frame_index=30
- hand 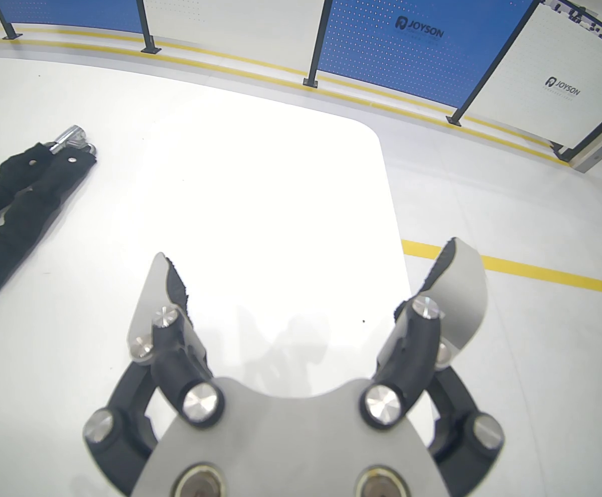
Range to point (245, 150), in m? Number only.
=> 0.32
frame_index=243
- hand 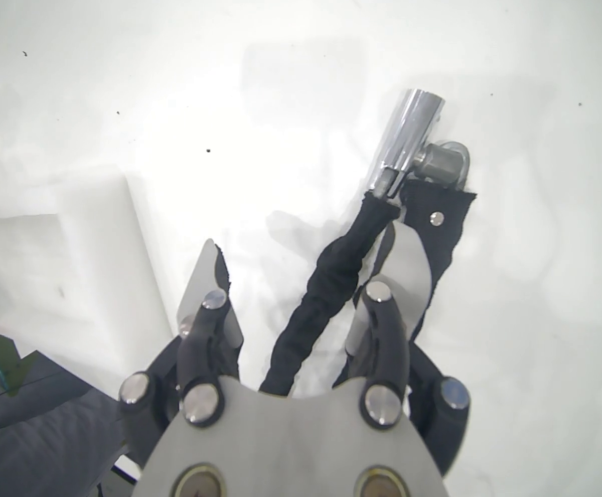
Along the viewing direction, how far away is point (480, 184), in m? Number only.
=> 0.12
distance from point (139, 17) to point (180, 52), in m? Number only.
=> 0.04
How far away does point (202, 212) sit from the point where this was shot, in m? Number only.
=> 0.17
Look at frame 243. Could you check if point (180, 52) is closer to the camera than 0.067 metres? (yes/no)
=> no
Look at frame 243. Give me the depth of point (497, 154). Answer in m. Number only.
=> 0.12
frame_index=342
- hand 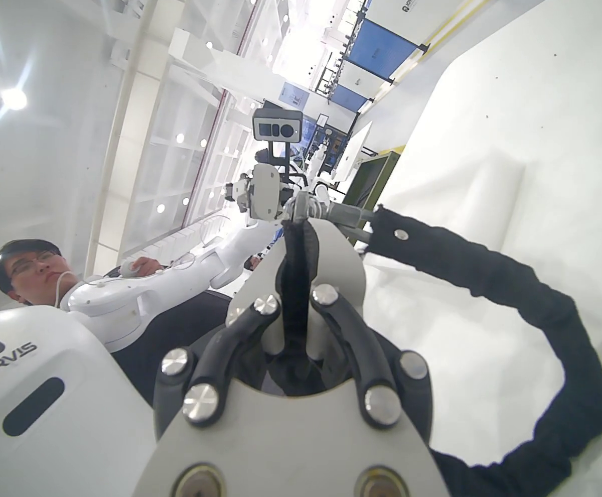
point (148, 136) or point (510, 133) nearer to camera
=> point (510, 133)
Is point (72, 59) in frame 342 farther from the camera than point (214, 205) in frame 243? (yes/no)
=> yes
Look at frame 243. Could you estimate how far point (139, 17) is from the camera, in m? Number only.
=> 0.13
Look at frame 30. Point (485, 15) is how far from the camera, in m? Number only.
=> 1.51
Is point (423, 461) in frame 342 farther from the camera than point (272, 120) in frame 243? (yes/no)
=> no
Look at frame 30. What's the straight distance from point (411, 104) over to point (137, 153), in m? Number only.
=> 2.63
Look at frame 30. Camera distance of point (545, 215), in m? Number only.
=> 1.67
